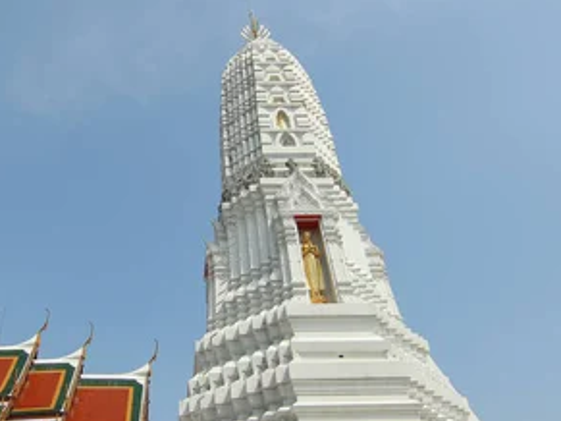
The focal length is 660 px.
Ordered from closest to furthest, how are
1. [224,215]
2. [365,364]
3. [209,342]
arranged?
[365,364] < [209,342] < [224,215]

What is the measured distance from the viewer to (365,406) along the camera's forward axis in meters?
10.9

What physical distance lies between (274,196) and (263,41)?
6.85m

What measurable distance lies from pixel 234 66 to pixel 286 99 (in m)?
2.83

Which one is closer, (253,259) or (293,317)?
(293,317)

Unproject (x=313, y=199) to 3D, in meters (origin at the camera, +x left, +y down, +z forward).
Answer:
(-0.66, -0.21, 14.58)

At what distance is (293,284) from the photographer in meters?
13.1

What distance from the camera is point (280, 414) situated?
1095 cm

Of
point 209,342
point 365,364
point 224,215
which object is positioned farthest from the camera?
point 224,215

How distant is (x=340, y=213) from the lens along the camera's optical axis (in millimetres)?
15930

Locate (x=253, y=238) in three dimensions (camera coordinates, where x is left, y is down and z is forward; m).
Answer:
(0.65, 0.65, 15.23)

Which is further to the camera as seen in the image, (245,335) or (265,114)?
(265,114)

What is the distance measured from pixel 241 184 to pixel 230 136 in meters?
2.28

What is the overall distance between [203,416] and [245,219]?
5.01 metres

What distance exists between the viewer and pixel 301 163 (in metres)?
16.4

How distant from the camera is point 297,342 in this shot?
38.7 ft

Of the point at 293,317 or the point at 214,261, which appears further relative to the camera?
the point at 214,261

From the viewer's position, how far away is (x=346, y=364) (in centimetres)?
1144

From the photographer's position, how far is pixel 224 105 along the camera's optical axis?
764 inches

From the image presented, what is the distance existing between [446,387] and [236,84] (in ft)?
32.8

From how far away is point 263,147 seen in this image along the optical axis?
54.2ft

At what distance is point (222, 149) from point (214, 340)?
22.2ft

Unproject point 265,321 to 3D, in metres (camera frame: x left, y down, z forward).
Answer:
(0.32, 2.15, 12.76)
